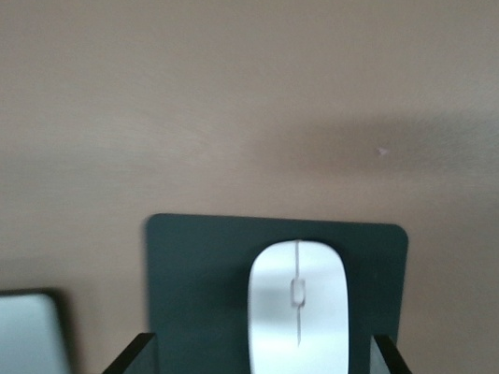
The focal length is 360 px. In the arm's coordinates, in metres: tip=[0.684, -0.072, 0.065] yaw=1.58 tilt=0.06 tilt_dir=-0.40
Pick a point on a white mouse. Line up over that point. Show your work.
White mouse: pixel (296, 340)
Going straight down, the gripper lands at: (271, 313)
Error right in the picture ≈ 0.014 m
Error up in the picture ≈ -0.017 m
Picture right, in the arm's axes = (cos(yaw), sin(yaw)) = (cos(1.58), sin(1.58)) = (-0.009, 1.000)
Picture up, in the arm's axes = (-sin(yaw), cos(yaw)) = (-1.000, -0.009)
Move = error right × picture right + error up × picture up = 0.014 × (-0.009, 1.000) + (-0.017) × (-1.000, -0.009) = (0.017, 0.014) m
Target = tip + move = (0.684, -0.072) + (0.017, 0.014) = (0.701, -0.058) m
Length of the move = √(0.017² + 0.014²) = 0.022 m
Lined up before moving (within 0.02 m)? 0.022 ≥ 0.02, so no
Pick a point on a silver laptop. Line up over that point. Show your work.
Silver laptop: pixel (22, 348)
Going straight down, the gripper lands at: (271, 313)
Error right in the picture ≈ -0.160 m
Error up in the picture ≈ -0.029 m
Picture right, in the arm's axes = (cos(yaw), sin(yaw)) = (cos(1.58), sin(1.58)) = (-0.009, 1.000)
Picture up, in the arm's axes = (-sin(yaw), cos(yaw)) = (-1.000, -0.009)
Move = error right × picture right + error up × picture up = -0.160 × (-0.009, 1.000) + (-0.029) × (-1.000, -0.009) = (0.030, -0.160) m
Target = tip + move = (0.684, -0.072) + (0.030, -0.160) = (0.714, -0.232) m
Length of the move = √(0.030² + (-0.160)²) = 0.163 m
Lined up before moving (within 0.02 m)? 0.163 ≥ 0.02, so no
